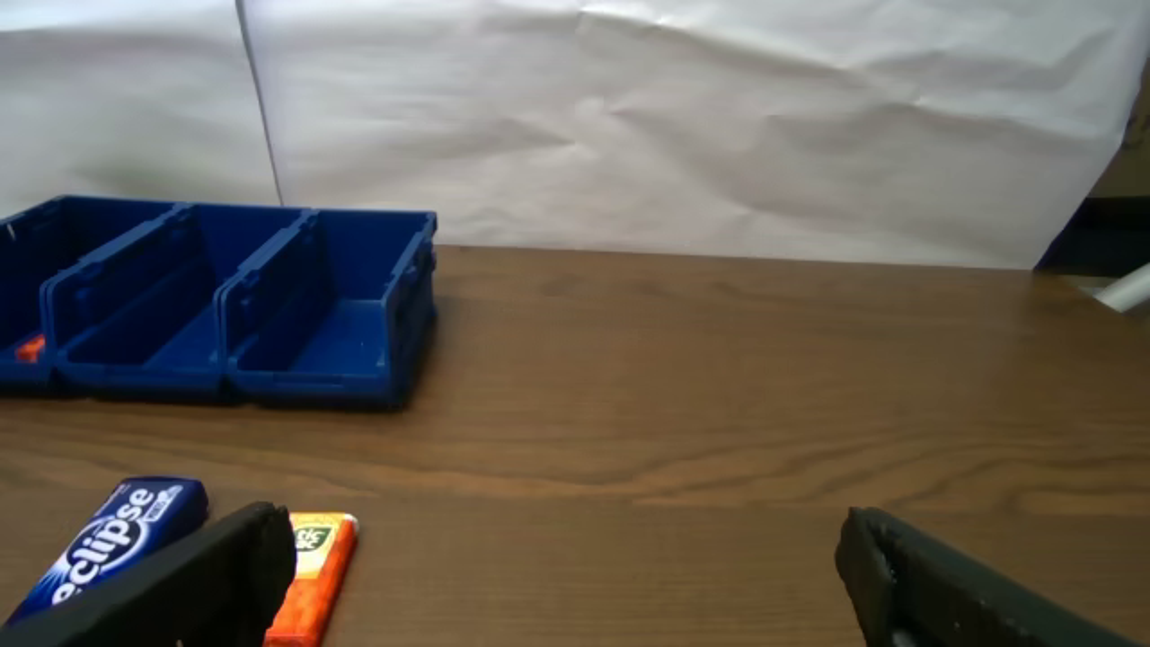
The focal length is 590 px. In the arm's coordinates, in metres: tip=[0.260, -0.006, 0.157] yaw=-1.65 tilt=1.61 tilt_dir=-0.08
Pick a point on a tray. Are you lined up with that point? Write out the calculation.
Tray: at (333, 295)
Going straight down, the gripper lands: below the image
Error right in the image ≈ -0.200 m
Error up in the image ≈ 0.313 m
Image right, in the arm's axes = (cos(yaw), sin(yaw)) = (cos(-1.65), sin(-1.65)) = (-0.079, -0.997)
Image up, in the arm's axes = (-sin(yaw), cos(yaw)) = (0.997, -0.079)
Move = error right × image right + error up × image up = -0.200 × (-0.079, -0.997) + 0.313 × (0.997, -0.079) = (0.328, 0.175) m
New position = tip + move = (0.260, -0.006) + (0.328, 0.175) = (0.588, 0.169) m
Distance to move = √(0.328² + 0.175²) = 0.372 m
Lined up (within 0.02 m)? 0.372 ≥ 0.02, so no
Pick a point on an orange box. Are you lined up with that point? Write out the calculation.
Orange box: at (309, 550)
Going straight down, the gripper lands: below the image
Error right in the image ≈ -0.118 m
Error up in the image ≈ 0.091 m
Image right, in the arm's axes = (cos(yaw), sin(yaw)) = (cos(-1.65), sin(-1.65)) = (-0.079, -0.997)
Image up, in the arm's axes = (-sin(yaw), cos(yaw)) = (0.997, -0.079)
Move = error right × image right + error up × image up = -0.118 × (-0.079, -0.997) + 0.091 × (0.997, -0.079) = (0.100, 0.110) m
New position = tip + move = (0.260, -0.006) + (0.100, 0.110) = (0.360, 0.104) m
Distance to move = √(0.100² + 0.110²) = 0.149 m
Lined up (within 0.02 m)? 0.149 ≥ 0.02, so no
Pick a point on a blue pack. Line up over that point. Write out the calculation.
Blue pack: at (110, 536)
Going straight down, the gripper lands: below the image
Error right in the image ≈ -0.196 m
Error up in the image ≈ 0.080 m
Image right, in the arm's axes = (cos(yaw), sin(yaw)) = (cos(-1.65), sin(-1.65)) = (-0.079, -0.997)
Image up, in the arm's axes = (-sin(yaw), cos(yaw)) = (0.997, -0.079)
Move = error right × image right + error up × image up = -0.196 × (-0.079, -0.997) + 0.080 × (0.997, -0.079) = (0.095, 0.189) m
New position = tip + move = (0.260, -0.006) + (0.095, 0.189) = (0.355, 0.183) m
Distance to move = √(0.095² + 0.189²) = 0.212 m
Lined up to begin with (within 0.02 m)? 0.212 ≥ 0.02, so no
